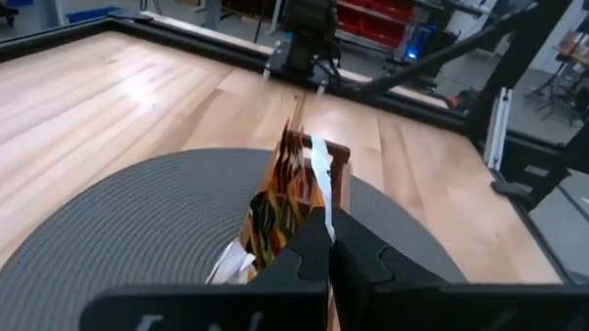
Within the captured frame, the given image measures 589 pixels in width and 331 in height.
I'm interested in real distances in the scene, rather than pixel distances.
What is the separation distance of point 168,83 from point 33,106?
0.569ft

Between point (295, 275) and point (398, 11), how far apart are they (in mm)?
4408

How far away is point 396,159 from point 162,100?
0.35 m

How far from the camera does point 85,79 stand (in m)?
0.43

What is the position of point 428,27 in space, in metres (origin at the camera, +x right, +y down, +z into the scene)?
(1.576, -1.620, 3.686)

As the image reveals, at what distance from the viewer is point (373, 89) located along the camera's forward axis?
0.61m

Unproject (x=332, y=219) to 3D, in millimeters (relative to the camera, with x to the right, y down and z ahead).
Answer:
(11, 16, 93)

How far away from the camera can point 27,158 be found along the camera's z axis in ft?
0.97

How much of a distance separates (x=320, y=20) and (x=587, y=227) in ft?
8.47

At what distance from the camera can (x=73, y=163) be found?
0.994 ft

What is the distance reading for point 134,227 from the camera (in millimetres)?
260

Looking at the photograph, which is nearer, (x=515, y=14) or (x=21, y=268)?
(x=21, y=268)

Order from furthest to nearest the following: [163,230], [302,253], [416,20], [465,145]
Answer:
[416,20], [465,145], [163,230], [302,253]

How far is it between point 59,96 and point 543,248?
0.62 meters

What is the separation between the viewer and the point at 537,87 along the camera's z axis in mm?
4656

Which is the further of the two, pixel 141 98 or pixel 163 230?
pixel 141 98

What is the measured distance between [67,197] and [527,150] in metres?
0.74

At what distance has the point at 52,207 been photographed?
0.26m

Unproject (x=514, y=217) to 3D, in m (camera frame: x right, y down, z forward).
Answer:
(0.303, 0.071, 0.425)

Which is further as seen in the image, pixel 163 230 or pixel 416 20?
pixel 416 20

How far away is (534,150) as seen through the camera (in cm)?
61.2

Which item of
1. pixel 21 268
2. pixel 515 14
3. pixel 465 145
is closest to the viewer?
pixel 21 268

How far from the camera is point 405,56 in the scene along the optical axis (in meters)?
3.92
